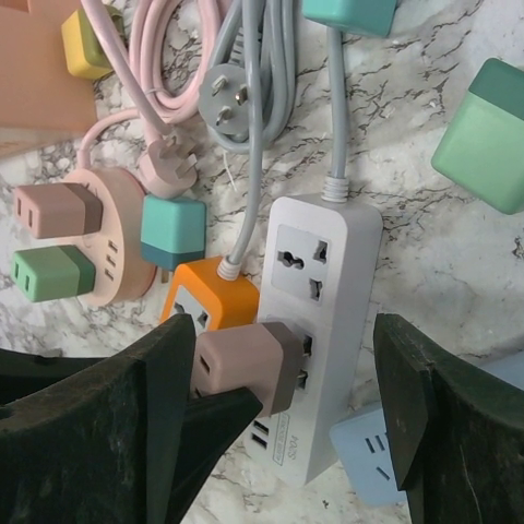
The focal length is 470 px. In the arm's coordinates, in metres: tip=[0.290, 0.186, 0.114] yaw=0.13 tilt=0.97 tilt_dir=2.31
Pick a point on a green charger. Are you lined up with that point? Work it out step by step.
Green charger: at (520, 124)
Going straight down, the gripper lands at: (426, 280)
Offset right in the image ≈ 0.048 m
Offset up in the image ≈ 0.064 m
Image right, in the arm's axes = (cos(yaw), sin(yaw)) = (cos(0.13), sin(0.13)) = (0.992, 0.130)
Image up, in the arm's axes = (-sin(yaw), cos(yaw)) = (-0.130, 0.992)
Move = offset right × image right + offset up × image up = 0.048 × (0.992, 0.130) + 0.064 × (-0.130, 0.992) = (0.039, 0.070) m
Target = tip + move = (0.290, 0.186) + (0.039, 0.070) = (0.329, 0.256) m
Distance to move = √(0.039² + 0.070²) = 0.080 m
Lined up (within 0.02 m)? 0.080 ≥ 0.02, so no
